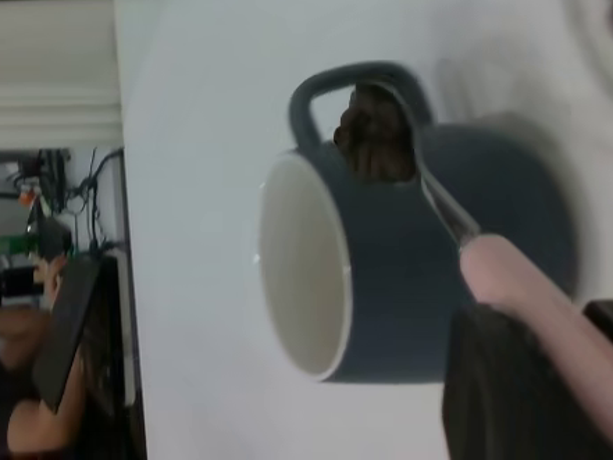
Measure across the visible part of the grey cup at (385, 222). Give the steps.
Actual size: about 10.8 cm
Opposite edges: (260, 222), (571, 222)
Size in pixels = 571 - 260 = 311 px
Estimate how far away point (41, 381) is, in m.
1.550
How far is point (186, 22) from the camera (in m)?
0.687
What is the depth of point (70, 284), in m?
1.588
